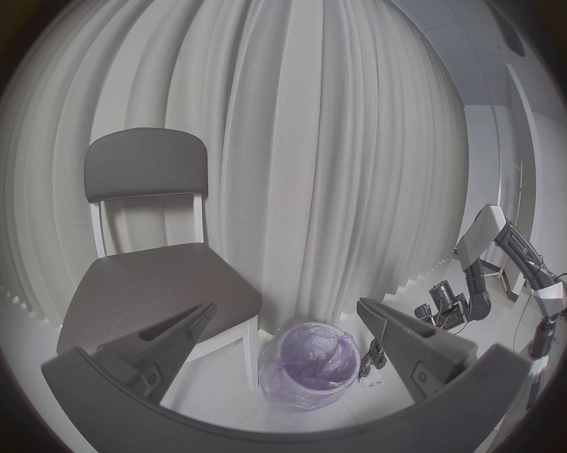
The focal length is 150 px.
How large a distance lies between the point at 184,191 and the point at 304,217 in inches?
15.06

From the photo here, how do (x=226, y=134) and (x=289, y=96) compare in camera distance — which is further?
(x=289, y=96)

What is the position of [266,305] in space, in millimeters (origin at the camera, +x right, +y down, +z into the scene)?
(-62, 307, 562)

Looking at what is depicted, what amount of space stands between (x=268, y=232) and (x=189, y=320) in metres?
0.44

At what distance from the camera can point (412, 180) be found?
0.62 m

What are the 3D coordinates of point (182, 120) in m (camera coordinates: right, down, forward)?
(-0.334, -0.361, 0.388)

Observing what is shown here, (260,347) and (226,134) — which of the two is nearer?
(226,134)

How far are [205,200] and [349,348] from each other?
65.8 centimetres

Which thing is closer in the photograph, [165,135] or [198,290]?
[198,290]

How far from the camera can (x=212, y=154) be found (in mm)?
412

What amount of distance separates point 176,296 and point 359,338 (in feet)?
2.63

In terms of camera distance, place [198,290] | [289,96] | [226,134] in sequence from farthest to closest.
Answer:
1. [289,96]
2. [226,134]
3. [198,290]

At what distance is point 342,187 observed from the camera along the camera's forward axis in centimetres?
46.3

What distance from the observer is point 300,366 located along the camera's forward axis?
0.31m

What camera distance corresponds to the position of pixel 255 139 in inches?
14.68

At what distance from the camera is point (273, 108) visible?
0.39m

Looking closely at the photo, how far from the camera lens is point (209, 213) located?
485 mm

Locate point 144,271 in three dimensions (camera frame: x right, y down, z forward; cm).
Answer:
(-31.0, 9.8, 26.3)

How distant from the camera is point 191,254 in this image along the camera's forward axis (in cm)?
38.7

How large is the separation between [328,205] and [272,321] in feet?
1.66

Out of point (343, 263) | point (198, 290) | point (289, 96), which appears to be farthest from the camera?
point (343, 263)

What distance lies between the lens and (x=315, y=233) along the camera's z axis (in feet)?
1.82

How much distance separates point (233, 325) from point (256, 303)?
0.06 m
